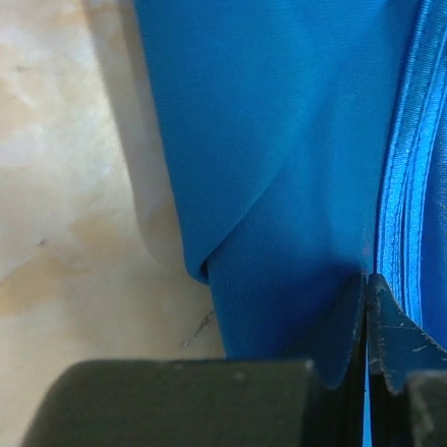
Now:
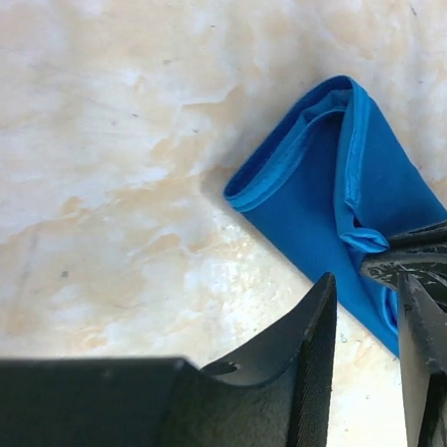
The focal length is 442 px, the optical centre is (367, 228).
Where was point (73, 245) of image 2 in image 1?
out of view
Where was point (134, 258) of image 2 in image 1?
out of view
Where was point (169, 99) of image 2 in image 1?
out of view
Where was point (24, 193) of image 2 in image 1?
out of view
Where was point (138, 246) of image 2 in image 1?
out of view
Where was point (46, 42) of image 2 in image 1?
out of view
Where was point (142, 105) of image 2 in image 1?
out of view
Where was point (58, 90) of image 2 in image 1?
out of view
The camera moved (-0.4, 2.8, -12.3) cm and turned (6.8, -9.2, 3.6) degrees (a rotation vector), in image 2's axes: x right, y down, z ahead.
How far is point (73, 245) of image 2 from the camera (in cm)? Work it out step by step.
In image 1: out of view, so can't triangulate
Estimated depth ≈ 16.2 cm
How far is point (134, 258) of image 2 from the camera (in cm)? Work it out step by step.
In image 1: out of view, so can't triangulate
Estimated depth ≈ 17.6 cm
